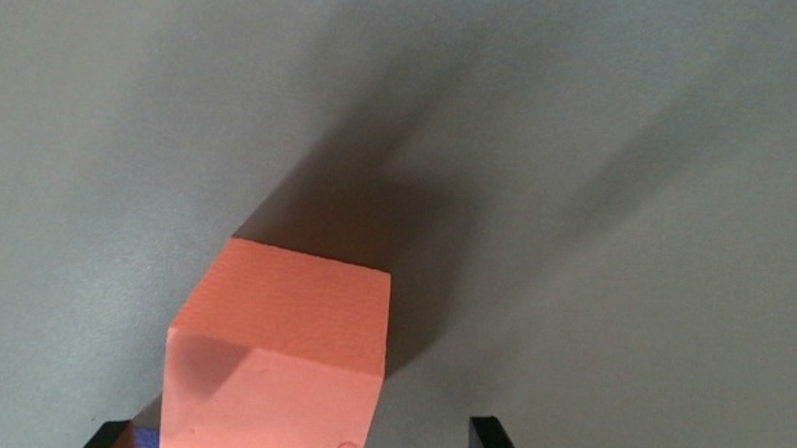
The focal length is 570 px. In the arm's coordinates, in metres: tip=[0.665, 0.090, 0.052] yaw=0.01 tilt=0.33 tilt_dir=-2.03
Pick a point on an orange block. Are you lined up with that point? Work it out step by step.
Orange block: pixel (277, 340)
Where the gripper would land: (304, 425)
Error right in the picture ~ -0.007 m
Error up in the picture ~ 0.027 m
Picture right, in the arm's axes = (cos(yaw), sin(yaw)) = (cos(0.01), sin(0.01)) = (1.000, 0.010)
Picture up, in the arm's axes = (-sin(yaw), cos(yaw)) = (-0.010, 1.000)
Move = error right * picture right + error up * picture up = -0.007 * (1.000, 0.010) + 0.027 * (-0.010, 1.000) = (-0.007, 0.027) m
Target = tip + move = (0.665, 0.090) + (-0.007, 0.027) = (0.658, 0.117) m
Length of the move = sqrt((-0.007)**2 + 0.027**2) = 0.028 m
Lined up (within 0.02 m)? 0.028 >= 0.02, so no
